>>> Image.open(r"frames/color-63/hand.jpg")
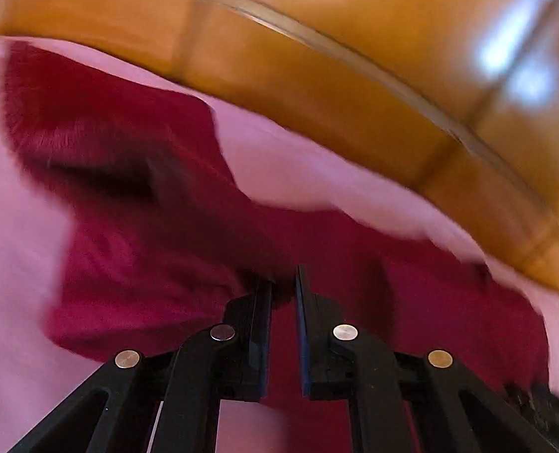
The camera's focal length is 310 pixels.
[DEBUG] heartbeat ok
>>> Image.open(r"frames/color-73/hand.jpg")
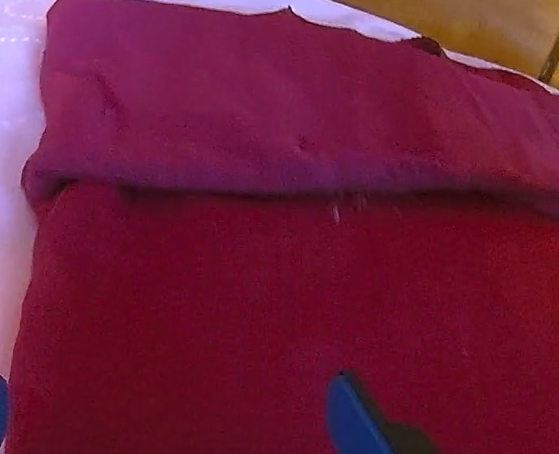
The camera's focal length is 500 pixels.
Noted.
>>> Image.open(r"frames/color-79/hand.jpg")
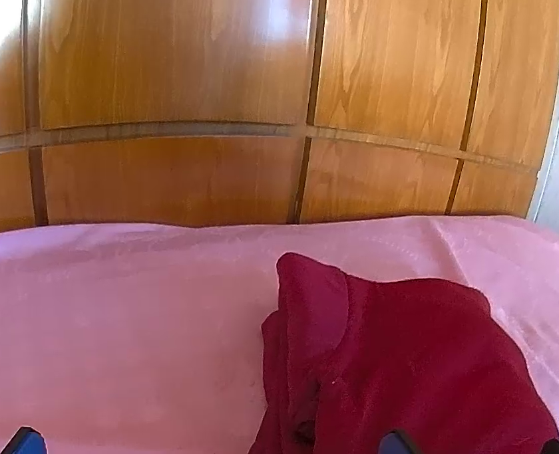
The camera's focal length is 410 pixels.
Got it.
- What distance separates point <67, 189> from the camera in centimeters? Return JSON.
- {"value_cm": 50.2}
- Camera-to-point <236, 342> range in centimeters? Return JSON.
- {"value_cm": 33.4}
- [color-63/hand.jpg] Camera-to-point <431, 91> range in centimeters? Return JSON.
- {"value_cm": 33.8}
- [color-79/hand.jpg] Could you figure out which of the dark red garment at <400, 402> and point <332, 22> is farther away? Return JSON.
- {"value": "point <332, 22>"}
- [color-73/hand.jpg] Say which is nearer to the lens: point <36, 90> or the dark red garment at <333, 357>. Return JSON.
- {"value": "dark red garment at <333, 357>"}
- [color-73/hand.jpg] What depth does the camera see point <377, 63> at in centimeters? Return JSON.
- {"value_cm": 29.4}
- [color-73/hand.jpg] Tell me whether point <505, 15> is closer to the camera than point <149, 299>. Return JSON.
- {"value": false}
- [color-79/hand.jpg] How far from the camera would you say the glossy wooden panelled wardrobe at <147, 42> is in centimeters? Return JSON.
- {"value_cm": 48.0}
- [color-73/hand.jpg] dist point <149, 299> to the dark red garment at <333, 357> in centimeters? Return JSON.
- {"value_cm": 6.6}
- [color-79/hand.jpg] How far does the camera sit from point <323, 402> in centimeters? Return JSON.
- {"value_cm": 18.3}
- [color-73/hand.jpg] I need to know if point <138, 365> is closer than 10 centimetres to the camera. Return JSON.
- {"value": false}
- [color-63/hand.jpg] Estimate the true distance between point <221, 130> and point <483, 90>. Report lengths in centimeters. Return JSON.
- {"value_cm": 35.0}
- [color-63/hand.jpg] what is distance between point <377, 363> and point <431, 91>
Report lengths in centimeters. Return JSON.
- {"value_cm": 38.5}
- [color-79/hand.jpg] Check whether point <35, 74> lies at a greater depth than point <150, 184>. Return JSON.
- {"value": false}
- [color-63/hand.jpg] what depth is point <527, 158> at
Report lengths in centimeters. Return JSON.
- {"value_cm": 37.4}
